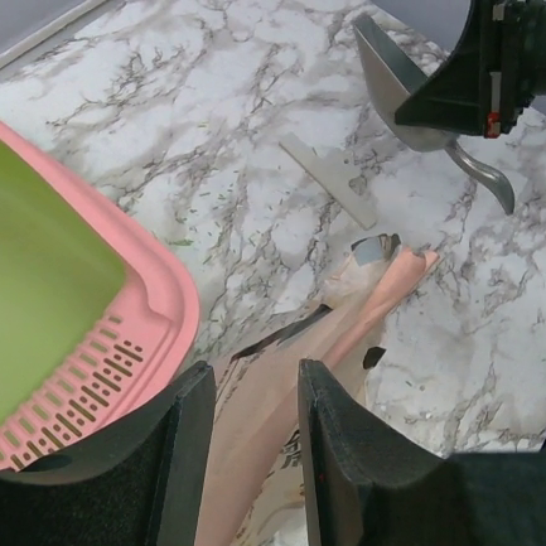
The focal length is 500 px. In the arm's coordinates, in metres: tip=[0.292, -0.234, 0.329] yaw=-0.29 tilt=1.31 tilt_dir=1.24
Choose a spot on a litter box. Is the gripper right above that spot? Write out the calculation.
Litter box: pixel (32, 315)
Where the gripper would land: (215, 480)
Offset right in the picture ~ -0.175 m
Offset up in the picture ~ 0.143 m
Picture right, in the arm's axes = (cos(yaw), sin(yaw)) = (cos(-0.29), sin(-0.29)) = (0.958, -0.286)
Picture up, in the arm's axes = (-sin(yaw), cos(yaw)) = (0.286, 0.958)
Move = offset right * picture right + offset up * picture up = -0.175 * (0.958, -0.286) + 0.143 * (0.286, 0.958) = (-0.127, 0.187) m
Goal = tip + move = (0.292, -0.234) + (-0.127, 0.187) = (0.165, -0.047) m
Length of the move = sqrt((-0.127)**2 + 0.187**2) = 0.226 m
Lined up (within 0.02 m)? 0.226 >= 0.02, so no
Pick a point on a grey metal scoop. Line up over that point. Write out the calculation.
Grey metal scoop: pixel (394, 76)
Where the gripper would land: (215, 480)
Offset right in the picture ~ 0.129 m
Offset up in the picture ~ 0.307 m
Picture right, in the arm's axes = (cos(yaw), sin(yaw)) = (cos(-0.29), sin(-0.29)) = (0.958, -0.286)
Picture up, in the arm's axes = (-sin(yaw), cos(yaw)) = (0.286, 0.958)
Move = offset right * picture right + offset up * picture up = 0.129 * (0.958, -0.286) + 0.307 * (0.286, 0.958) = (0.211, 0.257) m
Goal = tip + move = (0.292, -0.234) + (0.211, 0.257) = (0.503, 0.023) m
Length of the move = sqrt(0.211**2 + 0.257**2) = 0.333 m
Lined up to begin with (within 0.02 m)? 0.333 >= 0.02, so no
